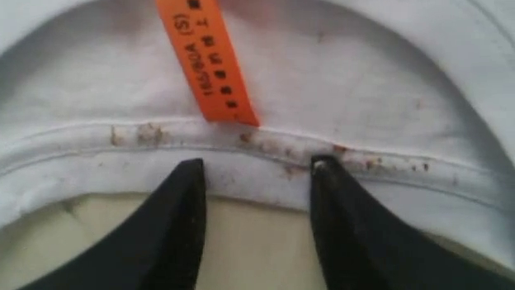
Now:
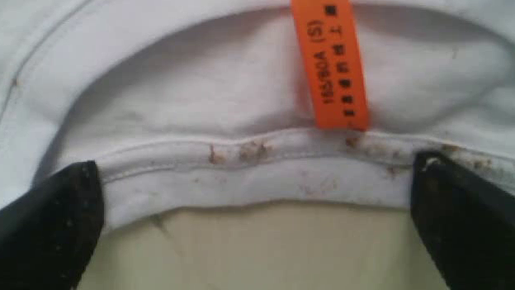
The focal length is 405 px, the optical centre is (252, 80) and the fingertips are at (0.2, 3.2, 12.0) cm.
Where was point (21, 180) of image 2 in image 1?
out of view
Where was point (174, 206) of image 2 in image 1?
[81, 192]
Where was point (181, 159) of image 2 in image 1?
[86, 143]
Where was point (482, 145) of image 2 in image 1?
[371, 142]
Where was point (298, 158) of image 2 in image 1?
[196, 148]
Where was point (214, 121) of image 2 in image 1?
[113, 104]
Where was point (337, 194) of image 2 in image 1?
[237, 190]
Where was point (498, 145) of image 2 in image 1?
[387, 141]
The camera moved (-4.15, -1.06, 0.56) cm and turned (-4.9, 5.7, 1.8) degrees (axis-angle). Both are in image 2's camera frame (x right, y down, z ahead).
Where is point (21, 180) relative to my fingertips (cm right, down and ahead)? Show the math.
Match in image 1: out of view, so can't triangulate
Estimated depth ≈ 10.6 cm
Right of the camera = (x - centre x) × depth / focal length = (21 - 252) × 10.6 / 405 = -6.0 cm
Down from the camera = (y - centre y) × depth / focal length = (180 - 80) × 10.6 / 405 = 2.6 cm
Offset = (right, down, depth) - fingertips = (-6.0, 2.6, 10.6) - (0.2, 3.2, 12.0) = (-6.2, -0.6, -1.4) cm
Would the fingertips close on that exact spot? no
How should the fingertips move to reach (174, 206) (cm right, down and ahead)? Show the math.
Match in image 1: (81, 192)
Lens distortion: small
Without the rotation = (81, 192) rotated by (4.9, -5.7, -1.8) degrees = (39, 166)
Parallax in x = 39 - 174 = -135 px
Pixels from centre = 39 - 252 = -213 px
Depth = (focal length × move right - pixels from centre × move ahead) / parallax = (405 × (-4.15) - (-213) × 0.56) / (-135) = (-1680.75 - (-119.28)) / (-135) = -1561.47 / (-135) = 11.6 cm
Right of the camera = (x - centre x) × depth / focal length = (174 - 252) × 11.6 / 405 = -2.2 cm
Down from the camera = (y - centre y) × depth / focal length = (206 - 80) × 11.6 / 405 = 3.6 cm
Offset = (right, down, depth) - fingertips = (-2.2, 3.6, 11.6) - (0.2, 3.2, 12.0) = (-2.4, 0.4, -0.4) cm
Would the fingertips close on that exact spot? maybe
